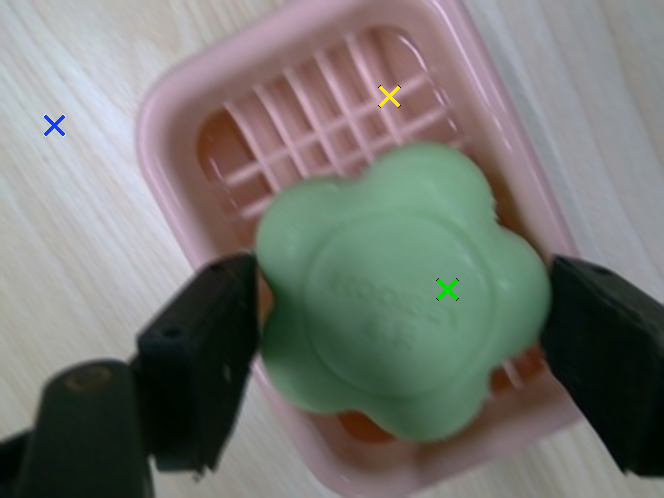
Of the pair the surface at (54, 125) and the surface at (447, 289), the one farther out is the surface at (54, 125).
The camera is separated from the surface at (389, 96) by 11.6cm.
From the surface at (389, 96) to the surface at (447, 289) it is 5.6cm.
